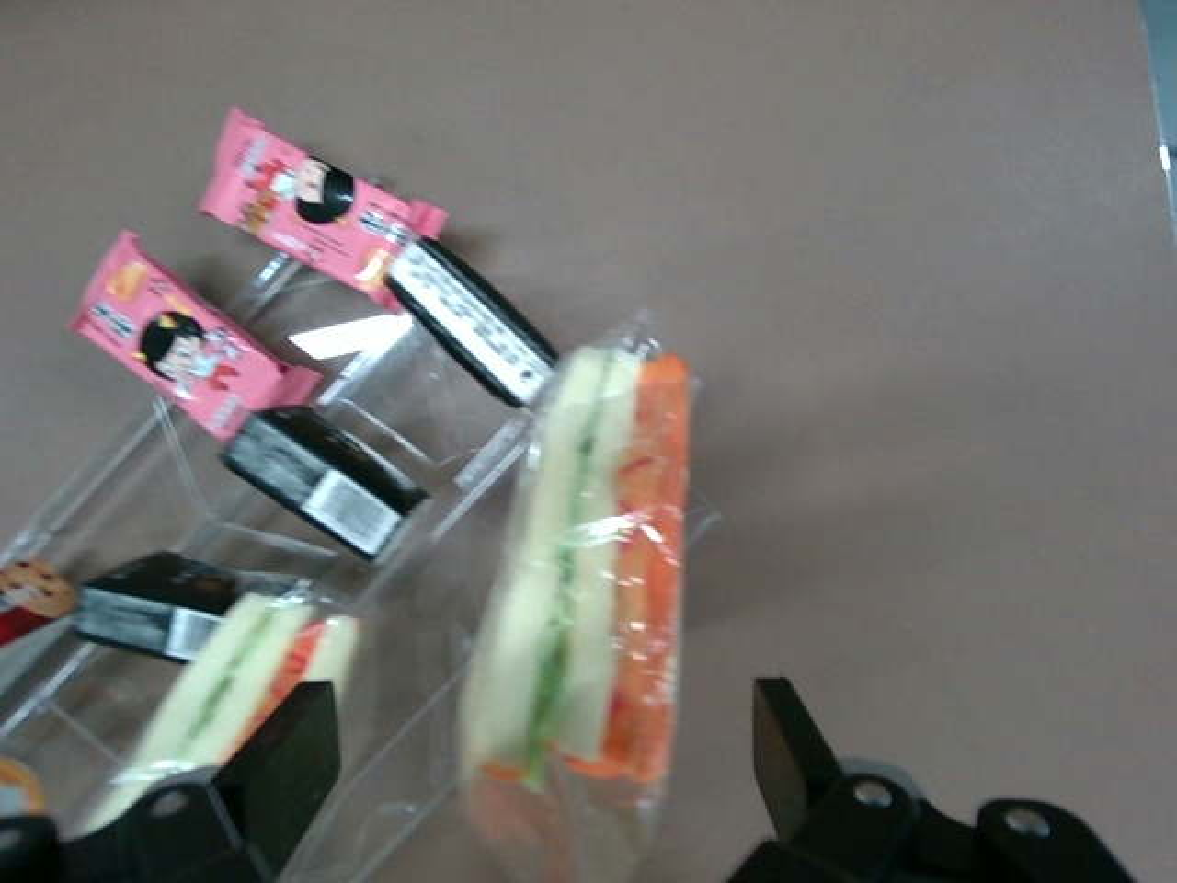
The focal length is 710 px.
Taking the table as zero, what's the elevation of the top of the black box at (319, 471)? 14.1 centimetres.
